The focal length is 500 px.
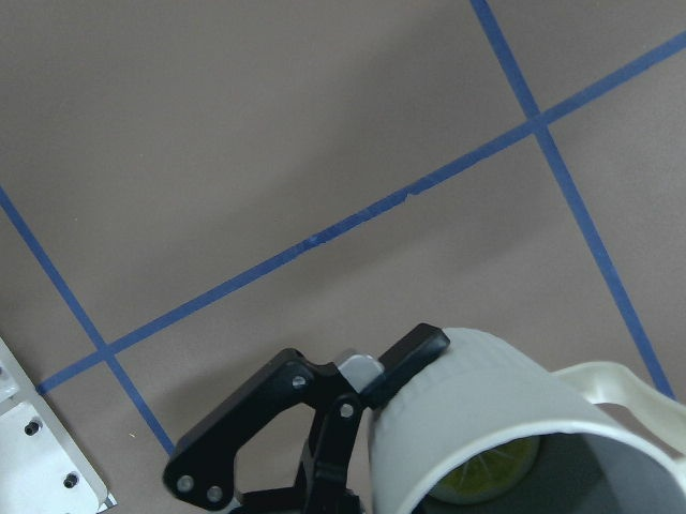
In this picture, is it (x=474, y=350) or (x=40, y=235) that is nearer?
(x=474, y=350)

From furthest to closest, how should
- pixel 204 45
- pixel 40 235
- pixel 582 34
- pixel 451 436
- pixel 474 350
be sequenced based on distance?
pixel 40 235
pixel 204 45
pixel 582 34
pixel 474 350
pixel 451 436

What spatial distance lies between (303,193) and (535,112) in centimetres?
17.7

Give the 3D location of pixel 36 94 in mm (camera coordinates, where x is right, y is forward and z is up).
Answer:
(-238, 386, 129)

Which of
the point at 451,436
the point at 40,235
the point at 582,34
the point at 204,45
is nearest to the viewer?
the point at 451,436

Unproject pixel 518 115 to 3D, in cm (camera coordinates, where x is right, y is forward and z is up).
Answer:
(12.4, 35.5, 10.3)

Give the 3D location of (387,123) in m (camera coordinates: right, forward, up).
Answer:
(0.032, 0.366, 0.100)

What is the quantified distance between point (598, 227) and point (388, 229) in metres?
0.15

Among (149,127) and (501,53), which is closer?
(501,53)

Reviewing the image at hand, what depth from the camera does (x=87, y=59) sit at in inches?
14.80

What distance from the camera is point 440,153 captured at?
1.203 feet

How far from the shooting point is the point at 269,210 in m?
0.39

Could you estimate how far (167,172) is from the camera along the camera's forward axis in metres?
0.39

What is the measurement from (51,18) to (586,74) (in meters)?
0.39

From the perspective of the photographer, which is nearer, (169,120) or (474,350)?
(474,350)

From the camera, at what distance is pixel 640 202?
1.182ft

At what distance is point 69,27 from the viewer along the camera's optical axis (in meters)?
0.37

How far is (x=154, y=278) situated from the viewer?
1.348 ft

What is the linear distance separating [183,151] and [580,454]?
1.086ft

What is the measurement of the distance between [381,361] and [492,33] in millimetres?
272

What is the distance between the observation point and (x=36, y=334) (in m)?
0.43

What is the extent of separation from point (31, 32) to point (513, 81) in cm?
36.0

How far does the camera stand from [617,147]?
0.35 m
